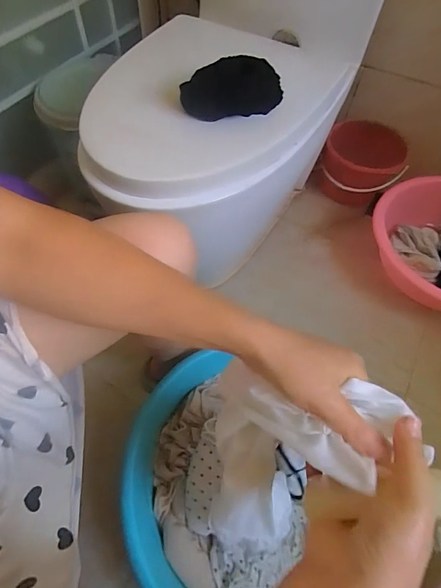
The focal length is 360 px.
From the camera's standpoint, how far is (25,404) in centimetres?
38.7

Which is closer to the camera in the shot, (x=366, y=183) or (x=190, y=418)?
(x=190, y=418)

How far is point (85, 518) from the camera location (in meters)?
0.689

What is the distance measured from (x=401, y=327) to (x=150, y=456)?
0.609m

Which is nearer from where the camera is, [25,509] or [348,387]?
[348,387]

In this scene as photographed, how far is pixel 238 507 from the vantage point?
16.86 inches

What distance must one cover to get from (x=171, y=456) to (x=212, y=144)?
51.6 cm

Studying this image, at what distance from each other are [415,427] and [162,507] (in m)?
0.467

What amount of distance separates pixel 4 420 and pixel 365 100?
106.3cm

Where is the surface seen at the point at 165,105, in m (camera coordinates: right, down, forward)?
(-0.089, -0.303, 0.533)

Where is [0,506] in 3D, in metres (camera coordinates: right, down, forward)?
(-0.247, 0.232, 0.423)

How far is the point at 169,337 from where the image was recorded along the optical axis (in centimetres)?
30.2

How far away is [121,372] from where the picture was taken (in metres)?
0.788

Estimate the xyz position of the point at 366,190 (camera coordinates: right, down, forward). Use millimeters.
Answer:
(384, -282, 950)

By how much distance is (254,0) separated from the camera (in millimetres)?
776

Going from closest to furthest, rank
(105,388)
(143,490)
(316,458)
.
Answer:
(316,458) → (143,490) → (105,388)

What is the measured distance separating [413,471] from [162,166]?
16.08 inches

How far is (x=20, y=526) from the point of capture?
0.439 metres

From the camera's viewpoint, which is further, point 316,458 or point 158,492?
point 158,492

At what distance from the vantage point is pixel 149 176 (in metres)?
0.461

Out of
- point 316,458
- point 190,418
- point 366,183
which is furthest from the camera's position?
point 366,183

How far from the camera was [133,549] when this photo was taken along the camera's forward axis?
0.537 metres

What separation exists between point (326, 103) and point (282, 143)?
5.99 inches
